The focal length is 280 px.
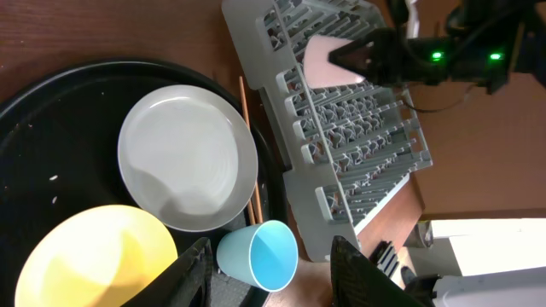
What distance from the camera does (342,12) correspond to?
65.5 centimetres

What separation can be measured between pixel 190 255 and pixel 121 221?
23.2cm

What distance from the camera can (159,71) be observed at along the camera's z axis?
0.348m

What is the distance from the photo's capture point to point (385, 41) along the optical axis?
1.160 feet

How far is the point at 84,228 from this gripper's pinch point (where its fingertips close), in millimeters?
234

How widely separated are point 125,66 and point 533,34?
44.0cm

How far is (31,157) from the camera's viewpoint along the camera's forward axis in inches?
9.92

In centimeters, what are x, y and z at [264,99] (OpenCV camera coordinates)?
(-1.5, -9.3, 47.3)

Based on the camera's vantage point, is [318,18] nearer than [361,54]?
No

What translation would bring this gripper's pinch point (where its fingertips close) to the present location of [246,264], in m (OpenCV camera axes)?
(-0.029, 0.086, 0.203)

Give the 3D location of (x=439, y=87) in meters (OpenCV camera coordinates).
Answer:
(0.446, -0.179, 0.738)

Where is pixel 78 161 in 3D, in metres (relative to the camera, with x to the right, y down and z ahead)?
(-0.196, 0.008, 0.277)

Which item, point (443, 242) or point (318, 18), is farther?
point (443, 242)

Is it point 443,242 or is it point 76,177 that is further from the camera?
point 443,242

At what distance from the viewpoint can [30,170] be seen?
249 mm

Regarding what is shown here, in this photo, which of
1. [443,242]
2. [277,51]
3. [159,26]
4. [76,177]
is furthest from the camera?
[443,242]

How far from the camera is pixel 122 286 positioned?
275 mm

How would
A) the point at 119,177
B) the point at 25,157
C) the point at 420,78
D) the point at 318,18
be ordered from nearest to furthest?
the point at 25,157 < the point at 119,177 < the point at 420,78 < the point at 318,18

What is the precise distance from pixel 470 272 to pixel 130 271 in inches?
107.02

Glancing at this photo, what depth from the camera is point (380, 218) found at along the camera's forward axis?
0.688 metres

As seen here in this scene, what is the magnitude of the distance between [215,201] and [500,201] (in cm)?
79.1

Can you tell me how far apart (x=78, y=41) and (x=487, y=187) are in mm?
947

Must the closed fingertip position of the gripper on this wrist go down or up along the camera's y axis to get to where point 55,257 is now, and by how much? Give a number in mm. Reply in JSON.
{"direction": "down", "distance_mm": 58}

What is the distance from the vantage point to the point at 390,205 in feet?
2.432

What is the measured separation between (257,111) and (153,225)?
10.39 inches

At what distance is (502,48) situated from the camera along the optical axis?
0.304 metres

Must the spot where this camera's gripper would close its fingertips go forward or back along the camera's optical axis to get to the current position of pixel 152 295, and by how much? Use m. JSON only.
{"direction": "back", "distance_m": 0.037}
